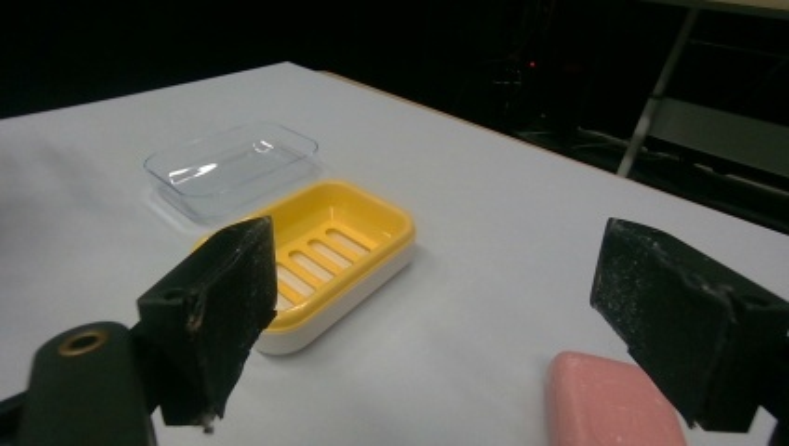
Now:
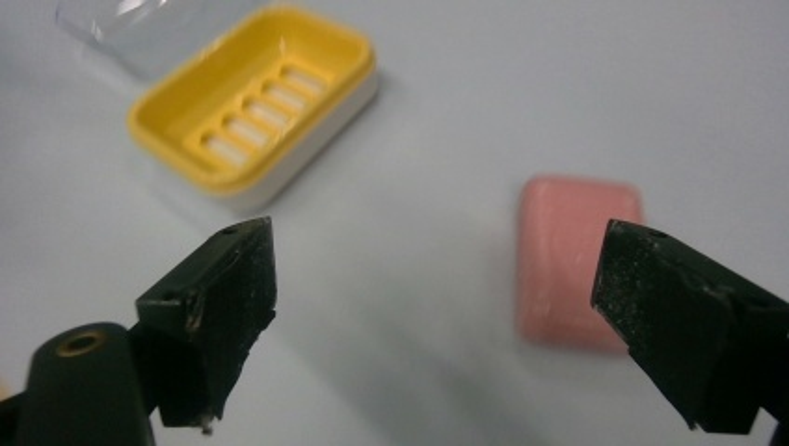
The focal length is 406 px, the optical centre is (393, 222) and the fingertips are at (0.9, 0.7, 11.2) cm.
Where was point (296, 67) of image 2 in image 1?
[341, 232]
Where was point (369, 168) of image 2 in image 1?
[401, 328]
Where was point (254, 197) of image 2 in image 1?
[291, 342]
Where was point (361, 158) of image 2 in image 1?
[394, 319]
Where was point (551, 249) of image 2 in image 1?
[589, 427]
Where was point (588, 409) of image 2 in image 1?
out of view
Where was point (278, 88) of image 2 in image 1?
[321, 247]
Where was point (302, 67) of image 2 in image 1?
[345, 233]
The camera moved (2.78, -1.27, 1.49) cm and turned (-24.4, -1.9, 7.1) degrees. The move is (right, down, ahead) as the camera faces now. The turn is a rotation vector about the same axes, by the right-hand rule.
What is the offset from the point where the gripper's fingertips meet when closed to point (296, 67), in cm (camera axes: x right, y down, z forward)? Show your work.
Same point in image 1: (341, 232)
Lens distortion: small
Without the rotation = (341, 232) rotated by (24.4, 1.9, -7.1) degrees = (341, 57)
Shift in x = 341 − 296 = 45 px
Pixels from centre = 341 − 393 = -52 px
Depth = (focal length × move right − pixels from centre × move ahead) ÷ shift = (406 × 2.78 − (-52) × 1.49) ÷ 45 = (1128.68 − (-77.48)) ÷ 45 = 1206.16 ÷ 45 = 26.8 cm
Right of the camera = (x − centre x) × depth ÷ focal length = (296 − 393) × 26.8 ÷ 406 = -6.4 cm
Down from the camera = (y − centre y) × depth ÷ focal length = (67 − 222) × 26.8 ÷ 406 = -10.2 cm
From the fingertips = (right, down, depth) − fingertips = (-6.4, -10.2, 26.8) − (0.9, 0.7, 11.2) = (-7.3, -10.9, 15.6) cm
Between the fingers? no
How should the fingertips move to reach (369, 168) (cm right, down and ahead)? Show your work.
Same point in image 1: (401, 328)
Lens distortion: small
Without the rotation = (401, 328) rotated by (24.4, 1.9, -7.1) degrees = (416, 150)
Shift in x = 416 − 369 = 47 px
Pixels from centre = 416 − 393 = 23 px
Depth = (focal length × move right − pixels from centre × move ahead) ÷ shift = (406 × 2.78 − 23 × 1.49) ÷ 47 = (1128.68 − 34.27) ÷ 47 = 1094.41 ÷ 47 = 23.3 cm
Right of the camera = (x − centre x) × depth ÷ focal length = (369 − 393) × 23.3 ÷ 406 = -1.4 cm
Down from the camera = (y − centre y) × depth ÷ focal length = (168 − 222) × 23.3 ÷ 406 = -3.1 cm
From the fingertips = (right, down, depth) − fingertips = (-1.4, -3.1, 23.3) − (0.9, 0.7, 11.2) = (-2.3, -3.8, 12.1) cm
Between the fingers? no
